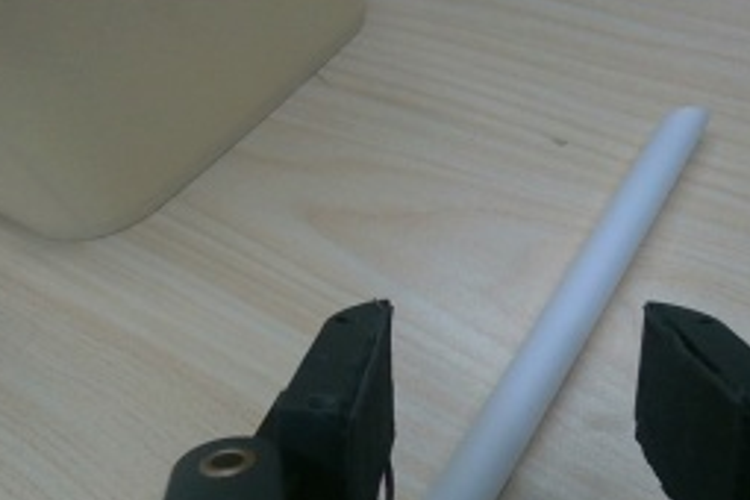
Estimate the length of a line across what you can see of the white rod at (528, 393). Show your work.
Real span ≈ 1.1 cm
Edges: (503, 378), (547, 405)
Span in the image = √((547 − 503)² + (405 − 378)²) = 52 px
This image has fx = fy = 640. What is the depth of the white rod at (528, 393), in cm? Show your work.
Depth = focal length × real span / span in the image = 640 × 1.1 / 52 = 13.5 cm
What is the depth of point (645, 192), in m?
0.17
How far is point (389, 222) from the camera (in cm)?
17.5
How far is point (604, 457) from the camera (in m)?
0.13
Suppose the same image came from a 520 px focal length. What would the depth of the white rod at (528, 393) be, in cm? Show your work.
Depth = focal length × real span / span in the image = 520 × 1.1 / 52 = 11.0 cm
